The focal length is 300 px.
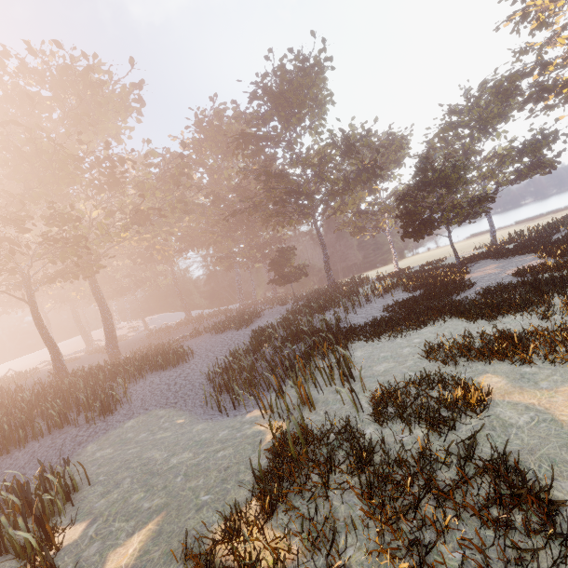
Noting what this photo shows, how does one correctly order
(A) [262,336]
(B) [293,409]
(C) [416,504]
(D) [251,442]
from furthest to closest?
(A) [262,336] → (B) [293,409] → (D) [251,442] → (C) [416,504]

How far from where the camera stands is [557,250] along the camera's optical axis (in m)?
17.2

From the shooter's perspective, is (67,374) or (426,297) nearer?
(426,297)

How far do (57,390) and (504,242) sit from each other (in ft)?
135

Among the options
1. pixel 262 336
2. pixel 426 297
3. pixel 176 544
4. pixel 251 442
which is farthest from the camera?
pixel 262 336

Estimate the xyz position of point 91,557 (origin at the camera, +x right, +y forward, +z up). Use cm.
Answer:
(-380, 593, -542)

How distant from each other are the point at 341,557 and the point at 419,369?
611cm

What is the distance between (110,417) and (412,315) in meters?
16.0

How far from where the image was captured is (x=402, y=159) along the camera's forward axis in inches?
1737

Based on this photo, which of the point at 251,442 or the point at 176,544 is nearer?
the point at 176,544

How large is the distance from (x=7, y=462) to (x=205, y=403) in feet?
26.5

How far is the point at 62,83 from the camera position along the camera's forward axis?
1253 inches

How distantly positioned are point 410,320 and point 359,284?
19949mm

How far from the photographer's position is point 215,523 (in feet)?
18.7

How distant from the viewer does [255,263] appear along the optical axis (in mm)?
59471

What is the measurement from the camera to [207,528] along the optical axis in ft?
17.6

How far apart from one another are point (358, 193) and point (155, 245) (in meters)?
32.8

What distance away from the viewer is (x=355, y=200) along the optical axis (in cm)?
4052

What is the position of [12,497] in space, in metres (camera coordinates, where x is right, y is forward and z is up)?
(-7.21, 8.00, -5.69)

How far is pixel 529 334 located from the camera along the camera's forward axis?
27.4 ft

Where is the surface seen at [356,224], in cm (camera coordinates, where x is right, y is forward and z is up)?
(1112, 4567, 906)

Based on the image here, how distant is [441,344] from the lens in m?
10.4

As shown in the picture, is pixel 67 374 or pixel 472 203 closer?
pixel 472 203
